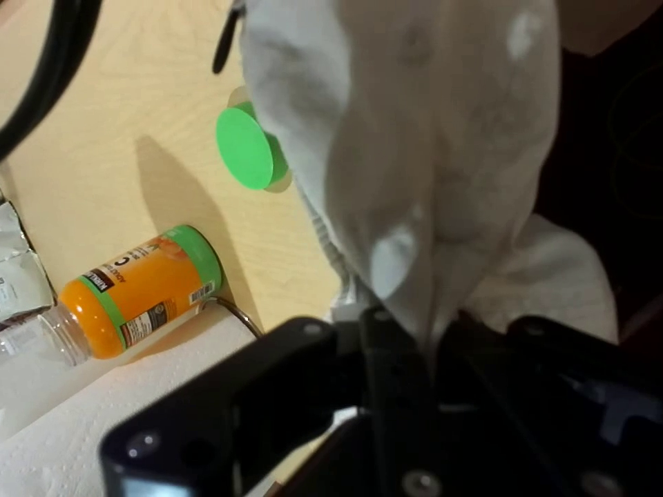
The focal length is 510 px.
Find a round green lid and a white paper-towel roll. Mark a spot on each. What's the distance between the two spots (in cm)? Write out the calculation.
Round green lid: at (249, 147), depth ≈ 39.9 cm
White paper-towel roll: at (43, 463), depth ≈ 44.5 cm
Difference across the image ≈ 32.6 cm
Depth difference = 44.5 − 39.9 = 4.6 cm
Straight-line distance = √(difference across the image² + depth difference²) = √(32.6² + 4.6²) = 32.9 cm
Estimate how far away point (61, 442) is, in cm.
45.8
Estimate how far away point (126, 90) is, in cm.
53.7
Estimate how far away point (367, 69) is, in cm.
12.3
